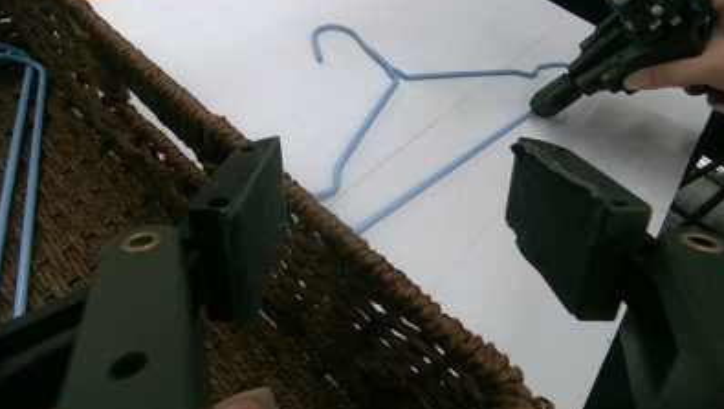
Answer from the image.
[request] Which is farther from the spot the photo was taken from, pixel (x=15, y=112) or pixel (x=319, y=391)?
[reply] pixel (x=15, y=112)
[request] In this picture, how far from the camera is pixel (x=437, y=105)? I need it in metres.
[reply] 0.362m
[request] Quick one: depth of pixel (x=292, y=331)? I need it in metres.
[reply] 0.211m
